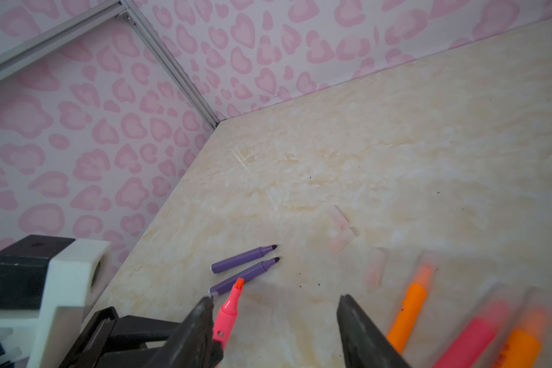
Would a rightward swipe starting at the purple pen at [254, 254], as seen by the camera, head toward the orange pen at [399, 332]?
yes

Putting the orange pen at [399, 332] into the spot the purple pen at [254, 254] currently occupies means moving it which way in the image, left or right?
left

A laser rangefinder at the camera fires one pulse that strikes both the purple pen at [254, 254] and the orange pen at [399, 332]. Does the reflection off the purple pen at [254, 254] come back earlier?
no

